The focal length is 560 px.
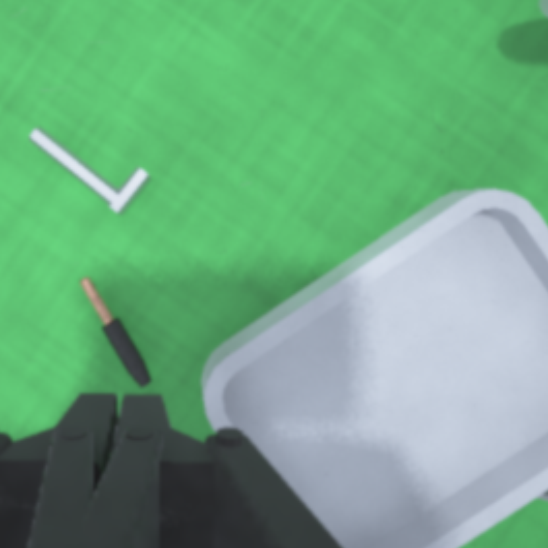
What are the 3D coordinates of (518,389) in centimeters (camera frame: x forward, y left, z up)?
(22.2, -8.0, -3.7)

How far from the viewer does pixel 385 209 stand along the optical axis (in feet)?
0.68

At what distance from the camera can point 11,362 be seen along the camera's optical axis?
19.2cm

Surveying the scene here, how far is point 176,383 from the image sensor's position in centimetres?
20.4

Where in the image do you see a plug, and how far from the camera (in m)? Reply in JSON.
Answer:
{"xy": [118, 338], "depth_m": 0.190}

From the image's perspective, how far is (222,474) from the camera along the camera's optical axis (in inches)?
3.58

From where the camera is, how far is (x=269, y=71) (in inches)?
7.62

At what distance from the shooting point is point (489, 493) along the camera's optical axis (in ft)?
0.71

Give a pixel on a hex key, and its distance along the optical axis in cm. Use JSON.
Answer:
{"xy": [89, 174], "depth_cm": 18.2}

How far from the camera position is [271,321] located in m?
0.20

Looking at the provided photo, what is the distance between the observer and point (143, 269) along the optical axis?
19.6cm

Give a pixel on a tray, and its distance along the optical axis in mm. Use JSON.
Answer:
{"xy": [433, 383], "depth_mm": 217}
